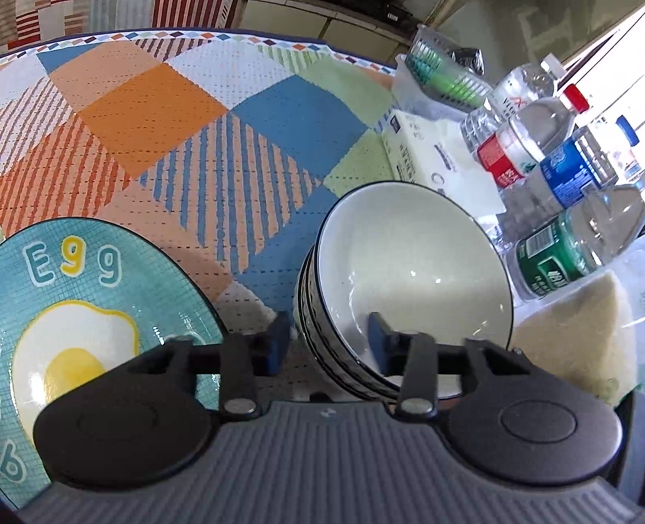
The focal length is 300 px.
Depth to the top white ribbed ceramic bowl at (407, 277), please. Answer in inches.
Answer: The camera is 6.7 inches from the top white ribbed ceramic bowl at (407, 277).
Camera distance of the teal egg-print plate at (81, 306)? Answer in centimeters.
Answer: 13.1 centimeters from the camera.
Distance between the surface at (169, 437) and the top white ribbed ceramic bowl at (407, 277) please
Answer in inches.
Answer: Roughly 5.9 inches.
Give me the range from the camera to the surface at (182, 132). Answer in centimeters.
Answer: It's about 23.5 centimeters away.
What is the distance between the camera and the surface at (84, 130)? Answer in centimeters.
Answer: The surface at (84, 130) sits about 19.5 centimeters away.
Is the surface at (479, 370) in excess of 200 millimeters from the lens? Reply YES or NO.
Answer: NO
